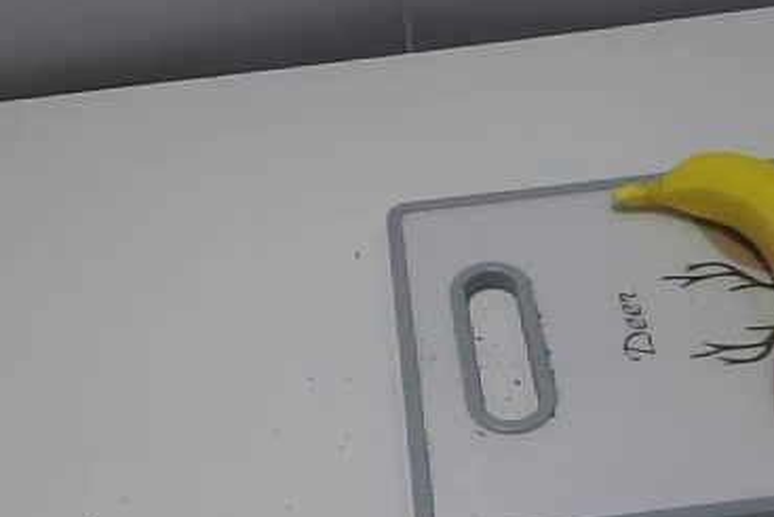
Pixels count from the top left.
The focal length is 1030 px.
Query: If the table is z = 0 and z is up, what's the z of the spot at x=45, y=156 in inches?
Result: 0
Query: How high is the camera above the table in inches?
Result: 14
